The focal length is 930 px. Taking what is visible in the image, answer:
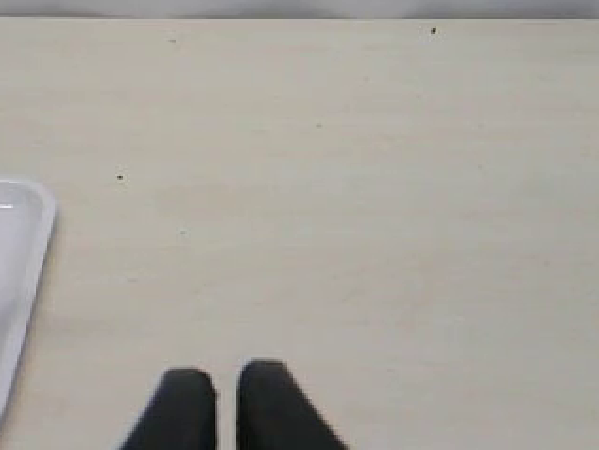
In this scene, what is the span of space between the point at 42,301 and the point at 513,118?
1.053 ft

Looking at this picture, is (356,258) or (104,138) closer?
(356,258)

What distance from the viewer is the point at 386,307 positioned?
1.421ft

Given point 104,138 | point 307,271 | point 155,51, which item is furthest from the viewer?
point 155,51

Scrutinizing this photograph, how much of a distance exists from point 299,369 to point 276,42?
334mm

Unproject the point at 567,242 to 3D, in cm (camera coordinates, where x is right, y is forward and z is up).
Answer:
(13.2, 48.7, -0.9)

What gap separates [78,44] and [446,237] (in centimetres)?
31.2

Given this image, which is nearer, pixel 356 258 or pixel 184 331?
pixel 184 331

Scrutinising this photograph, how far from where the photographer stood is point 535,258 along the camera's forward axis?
47.4 centimetres

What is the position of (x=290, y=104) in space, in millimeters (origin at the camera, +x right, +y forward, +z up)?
(-6, 590, 76)

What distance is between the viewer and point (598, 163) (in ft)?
1.82

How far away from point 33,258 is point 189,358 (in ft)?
0.32

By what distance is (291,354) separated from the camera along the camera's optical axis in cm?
40.1

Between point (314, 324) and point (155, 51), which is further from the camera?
point (155, 51)

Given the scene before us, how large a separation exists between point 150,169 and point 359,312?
158mm

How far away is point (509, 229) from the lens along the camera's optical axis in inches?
19.38

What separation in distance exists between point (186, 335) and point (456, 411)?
11.6 cm

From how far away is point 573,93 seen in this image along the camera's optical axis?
62.6cm

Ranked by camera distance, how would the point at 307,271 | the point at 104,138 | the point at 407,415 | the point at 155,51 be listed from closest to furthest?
the point at 407,415
the point at 307,271
the point at 104,138
the point at 155,51

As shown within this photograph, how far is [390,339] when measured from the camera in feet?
1.36

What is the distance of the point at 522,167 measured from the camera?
0.55 m

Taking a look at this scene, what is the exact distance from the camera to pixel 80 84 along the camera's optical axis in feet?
1.96

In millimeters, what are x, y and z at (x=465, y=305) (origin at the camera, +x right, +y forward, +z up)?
(75, 439, -37)
